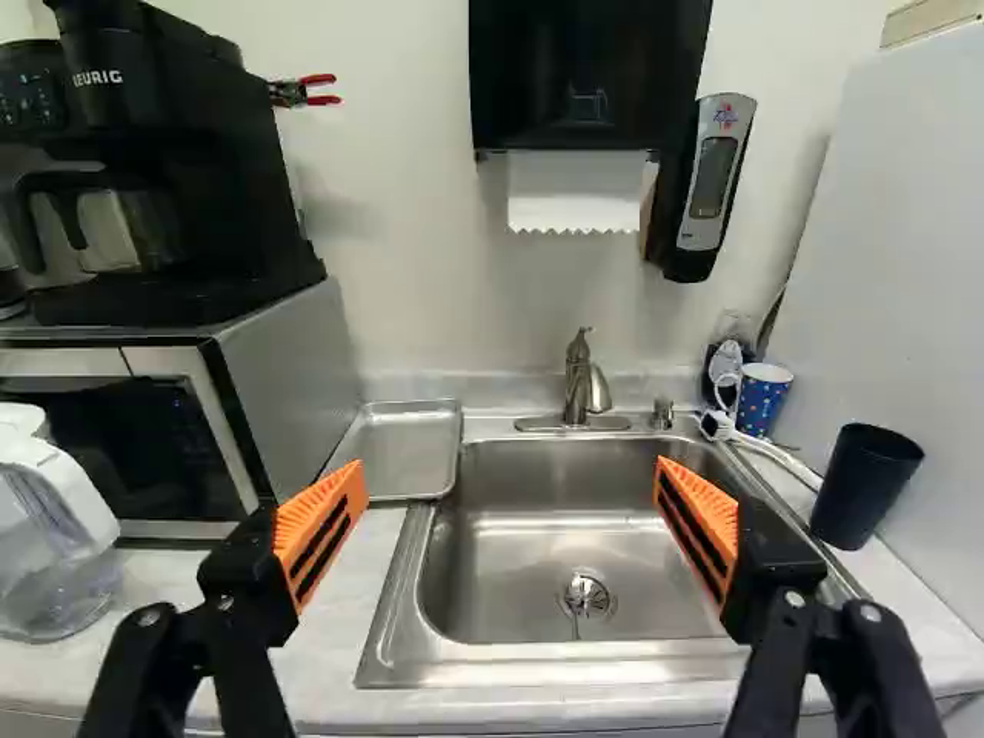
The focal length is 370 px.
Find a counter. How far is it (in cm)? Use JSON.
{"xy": [340, 675], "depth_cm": 39.1}
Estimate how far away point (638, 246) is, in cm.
75.6
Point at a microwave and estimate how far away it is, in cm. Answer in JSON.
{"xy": [288, 395], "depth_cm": 55.0}
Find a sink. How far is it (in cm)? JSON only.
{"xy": [446, 672], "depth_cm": 39.3}
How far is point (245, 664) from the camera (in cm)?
8.9
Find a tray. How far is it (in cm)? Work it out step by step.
Position in the image: (405, 452)
Edges: (335, 454), (459, 448)
Apparent size = √((459 − 335)² + (454 − 448)²) = 124 px
Physical size ≈ 23.5 cm
Distance from the camera = focal length × physical size / apparent size = 370 × 23.5 / 124 = 70.1 cm
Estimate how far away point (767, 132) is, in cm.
65.9
